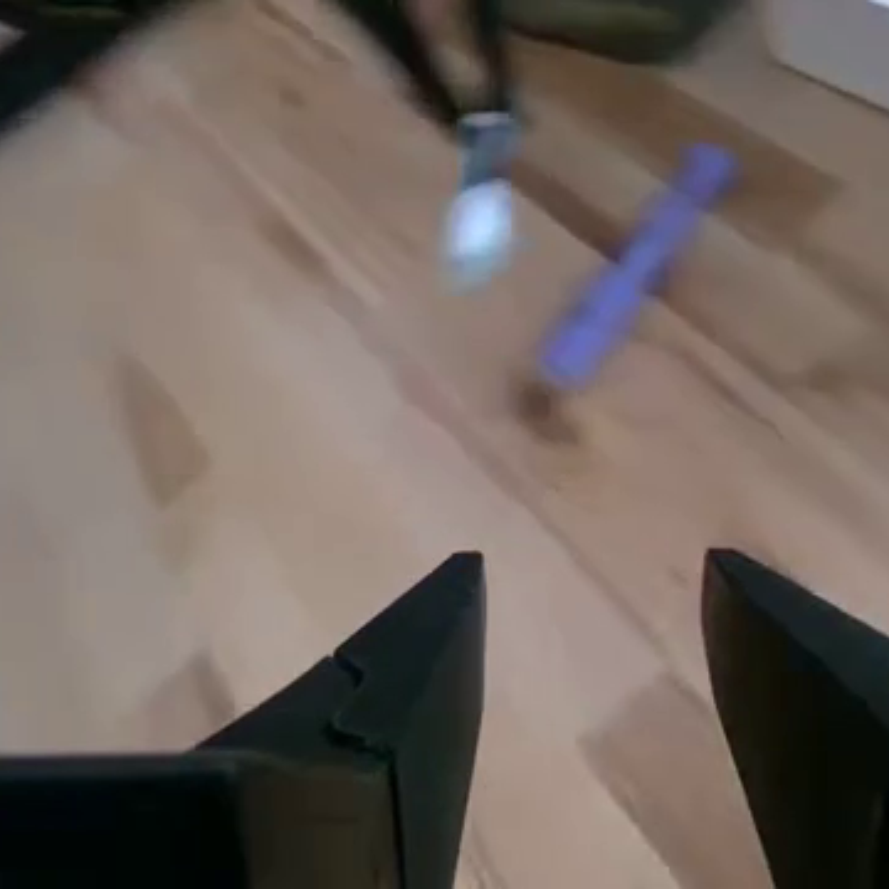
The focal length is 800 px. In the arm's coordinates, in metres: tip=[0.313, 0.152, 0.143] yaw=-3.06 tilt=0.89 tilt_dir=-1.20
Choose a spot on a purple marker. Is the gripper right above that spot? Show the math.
Purple marker: pixel (586, 337)
Where the gripper would land: (734, 739)
Offset right in the image ≈ -0.037 m
Offset up in the image ≈ 0.145 m
Image right, in the arm's axes = (cos(yaw), sin(yaw)) = (cos(-3.06), sin(-3.06)) = (-0.997, -0.082)
Image up, in the arm's axes = (-sin(yaw), cos(yaw)) = (0.082, -0.997)
Move = offset right · image right + offset up · image up = -0.037 · (-0.997, -0.082) + 0.145 · (0.082, -0.997) = (0.049, -0.142) m
New position = tip + move = (0.313, 0.152) + (0.049, -0.142) = (0.362, 0.010) m
Distance to move = √(0.049² + (-0.142)²) = 0.150 m
Lined up (within 0.02 m)? 0.150 ≥ 0.02, so no
